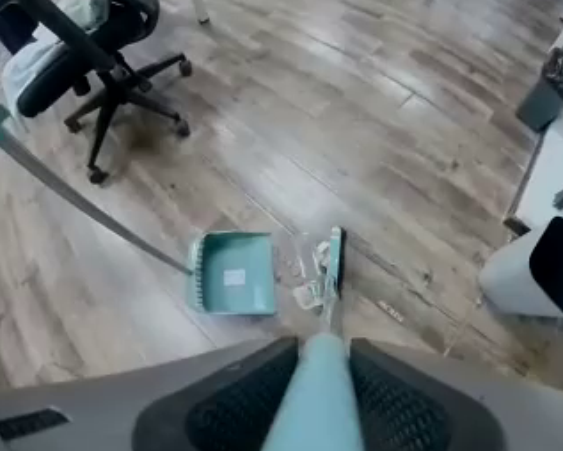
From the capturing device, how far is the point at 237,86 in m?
1.09

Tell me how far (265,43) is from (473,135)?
1.06 m

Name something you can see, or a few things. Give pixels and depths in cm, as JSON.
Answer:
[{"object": "dustpan", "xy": [238, 274], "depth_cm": 81.5}]

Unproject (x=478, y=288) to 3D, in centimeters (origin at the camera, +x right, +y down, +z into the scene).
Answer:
(61.0, 20.9, 69.9)

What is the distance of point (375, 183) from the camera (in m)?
0.86

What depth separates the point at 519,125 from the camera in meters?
0.86

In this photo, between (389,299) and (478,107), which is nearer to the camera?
(389,299)

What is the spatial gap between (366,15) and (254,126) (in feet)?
3.21

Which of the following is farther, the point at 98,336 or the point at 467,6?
the point at 467,6

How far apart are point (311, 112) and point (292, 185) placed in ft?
1.08

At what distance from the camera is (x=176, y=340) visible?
0.78 m

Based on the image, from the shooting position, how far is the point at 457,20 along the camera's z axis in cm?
112.7

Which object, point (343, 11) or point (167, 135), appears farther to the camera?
point (343, 11)

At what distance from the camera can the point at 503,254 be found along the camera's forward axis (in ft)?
2.03

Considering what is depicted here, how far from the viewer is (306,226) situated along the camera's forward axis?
843 mm

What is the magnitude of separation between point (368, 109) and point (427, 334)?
0.84 m

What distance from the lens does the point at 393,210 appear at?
0.82 m

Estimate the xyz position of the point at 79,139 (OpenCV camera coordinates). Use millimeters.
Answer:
(-982, -392, 1130)
